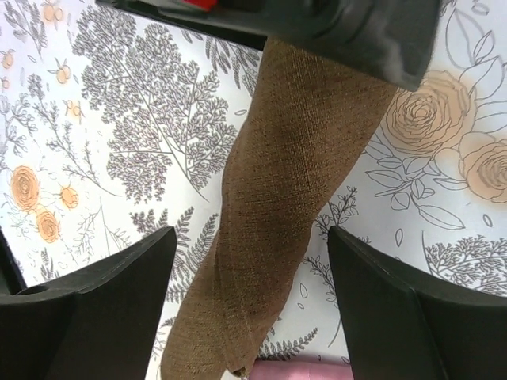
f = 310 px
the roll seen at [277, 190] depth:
13.4 centimeters
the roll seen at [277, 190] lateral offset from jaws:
1.2 centimeters right
